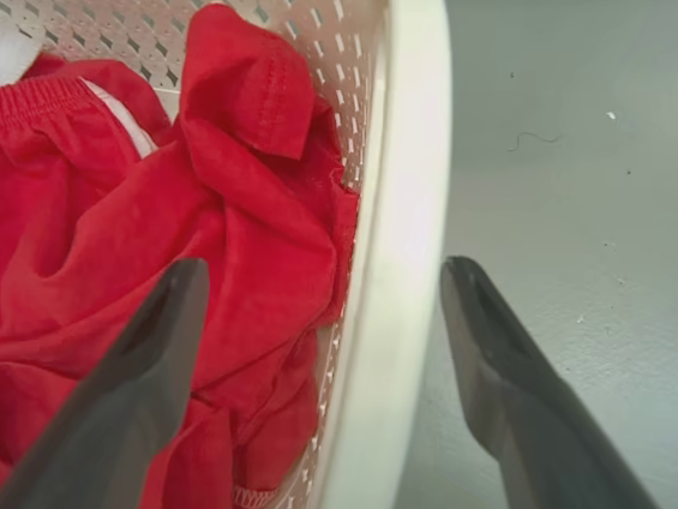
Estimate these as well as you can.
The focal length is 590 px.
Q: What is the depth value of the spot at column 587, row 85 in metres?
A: 0.254 m
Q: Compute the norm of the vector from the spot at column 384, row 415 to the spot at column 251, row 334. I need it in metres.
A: 0.121 m
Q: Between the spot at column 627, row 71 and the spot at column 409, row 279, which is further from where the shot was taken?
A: the spot at column 627, row 71
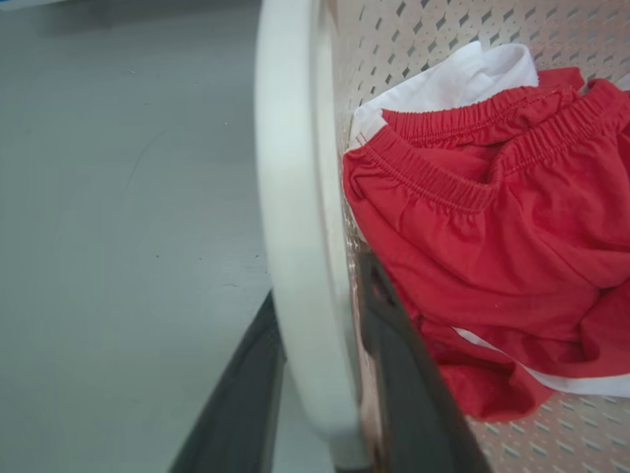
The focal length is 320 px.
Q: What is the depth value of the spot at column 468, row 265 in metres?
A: 0.163 m
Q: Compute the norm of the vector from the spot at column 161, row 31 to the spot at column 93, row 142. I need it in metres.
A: 0.095 m
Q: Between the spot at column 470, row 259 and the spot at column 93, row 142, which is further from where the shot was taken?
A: the spot at column 93, row 142
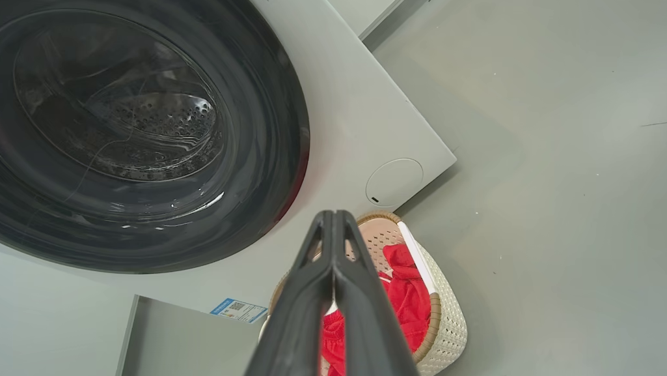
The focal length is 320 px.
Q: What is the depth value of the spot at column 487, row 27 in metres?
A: 0.780 m
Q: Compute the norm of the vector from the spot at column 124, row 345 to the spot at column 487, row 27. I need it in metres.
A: 1.389 m
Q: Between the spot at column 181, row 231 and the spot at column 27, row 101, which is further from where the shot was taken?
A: the spot at column 181, row 231
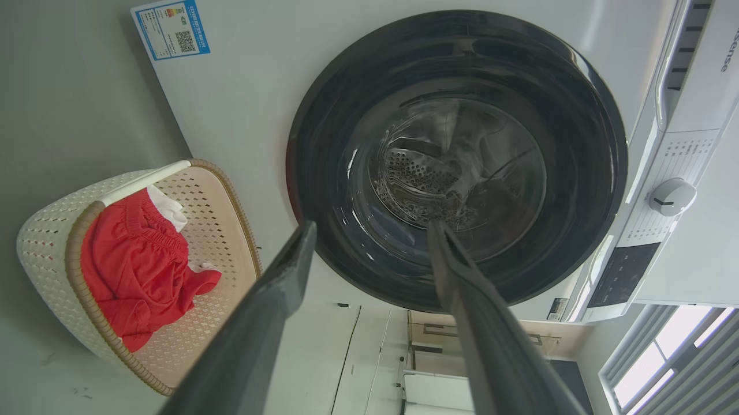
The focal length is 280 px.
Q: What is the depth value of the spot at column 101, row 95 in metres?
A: 0.383 m
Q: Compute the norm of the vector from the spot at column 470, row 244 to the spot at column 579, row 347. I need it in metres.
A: 3.822 m
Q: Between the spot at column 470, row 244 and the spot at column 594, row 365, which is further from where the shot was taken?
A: the spot at column 594, row 365
